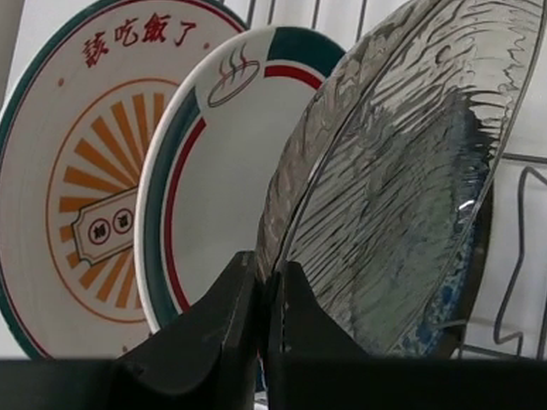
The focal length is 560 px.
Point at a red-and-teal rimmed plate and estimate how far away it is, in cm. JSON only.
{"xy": [214, 180], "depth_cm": 24.3}
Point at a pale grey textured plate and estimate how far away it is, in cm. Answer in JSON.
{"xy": [412, 164], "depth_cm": 17.8}
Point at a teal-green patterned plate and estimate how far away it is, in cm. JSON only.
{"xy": [471, 287], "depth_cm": 32.2}
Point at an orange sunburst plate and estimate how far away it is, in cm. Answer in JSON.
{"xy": [67, 217], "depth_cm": 24.2}
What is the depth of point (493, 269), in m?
0.327
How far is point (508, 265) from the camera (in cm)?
32.5
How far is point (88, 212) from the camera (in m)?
0.251
